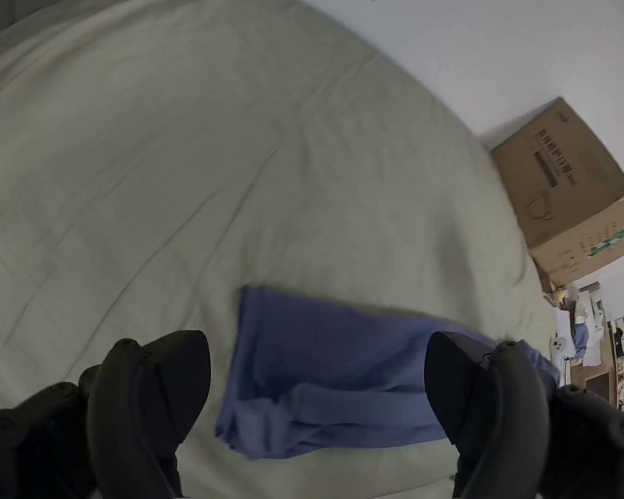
The camera's distance to pixel (136,99) is greater than its distance to pixel (100,268) by 2.4in.
The distance from the camera to pixel (263,13) is 17.9in.
The extra depth of pixel (524,304) over pixel (199,420) is 15.5in.
The actual distance between pixel (524,304) and pixel (509,108) is close to 36.1in.
Looking through the camera, pixel (509,108) is about 34.0in away.
Pixel (238,48) has a depth from the camera of 13.6in.
From pixel (136,99) to pixel (238,48) it is 8.9in.
